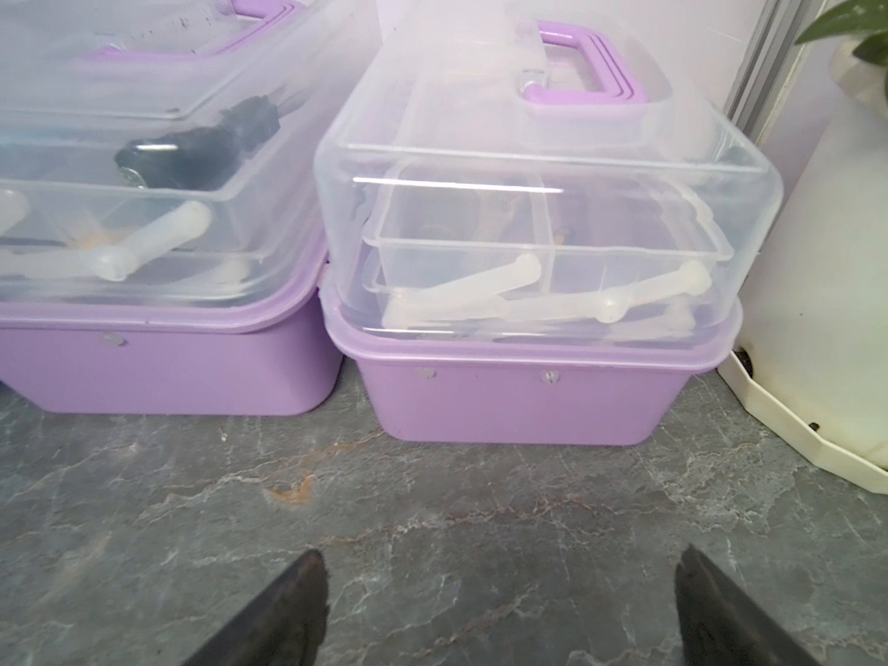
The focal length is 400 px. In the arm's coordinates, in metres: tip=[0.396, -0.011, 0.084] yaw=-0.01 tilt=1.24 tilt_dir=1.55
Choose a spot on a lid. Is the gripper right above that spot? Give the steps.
Lid: pixel (545, 195)
Going straight down, the gripper lands at: (491, 648)
Offset right in the picture ~ 0.013 m
Offset up in the picture ~ 0.093 m
Picture right, in the arm's axes = (cos(yaw), sin(yaw)) = (cos(-0.01), sin(-0.01)) = (1.000, -0.010)
Picture up, in the arm's axes = (-sin(yaw), cos(yaw)) = (0.010, 1.000)
Move = offset right * picture right + offset up * picture up = 0.013 * (1.000, -0.010) + 0.093 * (0.010, 1.000) = (0.014, 0.093) m
New position = tip + move = (0.396, -0.011) + (0.014, 0.093) = (0.410, 0.082) m
Length of the move = sqrt(0.014**2 + 0.093**2) = 0.094 m
Lined up (within 0.02 m)? 0.094 >= 0.02, so no
